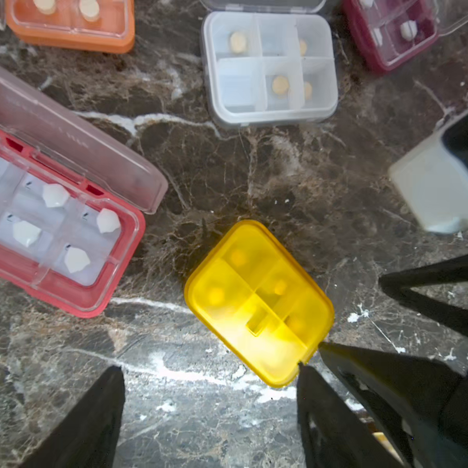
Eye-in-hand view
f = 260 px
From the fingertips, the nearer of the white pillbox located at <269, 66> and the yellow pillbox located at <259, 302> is the yellow pillbox.
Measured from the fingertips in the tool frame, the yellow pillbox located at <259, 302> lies 33mm right, 27mm down and 72mm forward.
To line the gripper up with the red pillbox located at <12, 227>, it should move 113mm left and 24mm up.
